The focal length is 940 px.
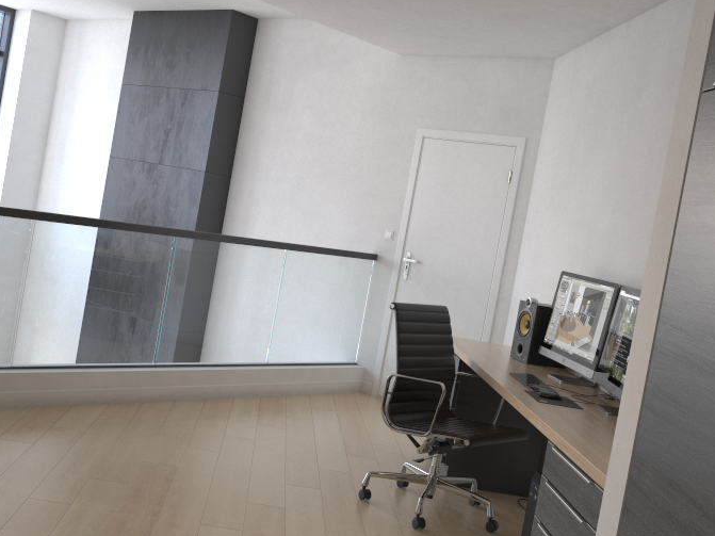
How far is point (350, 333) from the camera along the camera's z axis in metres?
7.47

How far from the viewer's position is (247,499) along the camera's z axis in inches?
174

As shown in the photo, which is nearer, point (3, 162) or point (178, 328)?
point (178, 328)

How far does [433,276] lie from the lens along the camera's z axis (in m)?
7.17

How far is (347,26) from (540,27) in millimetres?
1563

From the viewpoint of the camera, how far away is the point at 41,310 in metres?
5.37

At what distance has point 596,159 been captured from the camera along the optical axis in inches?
211

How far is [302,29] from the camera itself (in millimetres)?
8254

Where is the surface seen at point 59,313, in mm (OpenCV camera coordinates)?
(-1733, 266, 5464)

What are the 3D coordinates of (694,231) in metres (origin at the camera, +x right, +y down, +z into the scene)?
(0.90, -0.10, 2.55)

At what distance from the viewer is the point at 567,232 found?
568cm

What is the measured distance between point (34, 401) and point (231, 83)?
408cm

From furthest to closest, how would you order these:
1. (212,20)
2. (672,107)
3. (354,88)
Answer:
1. (212,20)
2. (354,88)
3. (672,107)

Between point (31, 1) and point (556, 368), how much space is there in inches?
288

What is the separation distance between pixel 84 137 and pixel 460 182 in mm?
5036

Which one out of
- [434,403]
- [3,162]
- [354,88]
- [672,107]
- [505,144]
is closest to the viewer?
[672,107]

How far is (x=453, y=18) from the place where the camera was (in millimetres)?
5884

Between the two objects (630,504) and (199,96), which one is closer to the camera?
(630,504)

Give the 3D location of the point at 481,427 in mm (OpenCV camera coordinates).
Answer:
(605, 782, 4667)

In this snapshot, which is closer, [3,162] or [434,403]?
[434,403]

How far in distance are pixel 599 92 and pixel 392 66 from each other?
7.94 feet

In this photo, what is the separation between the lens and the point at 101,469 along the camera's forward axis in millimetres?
4462

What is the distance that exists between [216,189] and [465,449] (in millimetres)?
4196
